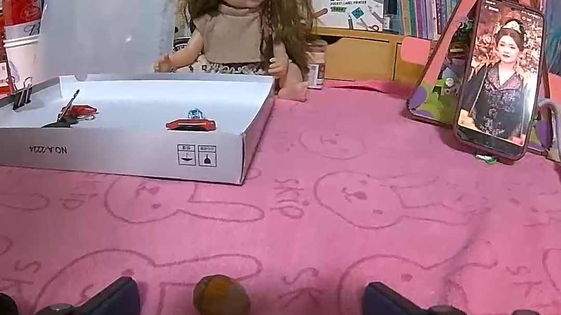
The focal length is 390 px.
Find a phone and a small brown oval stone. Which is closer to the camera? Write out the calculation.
Phone: pixel (504, 63), depth ≈ 31.0 cm
Small brown oval stone: pixel (221, 300), depth ≈ 14.6 cm
Depths: 14.6 < 31.0
Closer to the camera: small brown oval stone
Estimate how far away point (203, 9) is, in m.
0.495
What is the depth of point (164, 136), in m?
0.249
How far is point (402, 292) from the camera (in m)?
0.168
